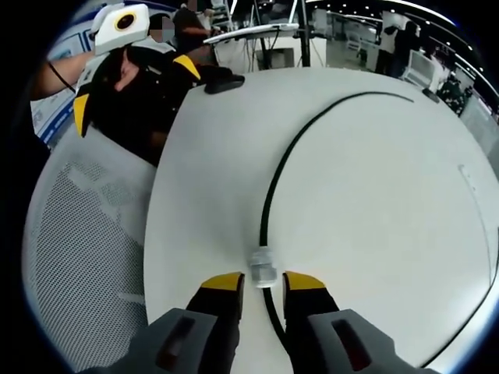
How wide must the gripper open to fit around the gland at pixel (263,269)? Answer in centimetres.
1.8 cm.
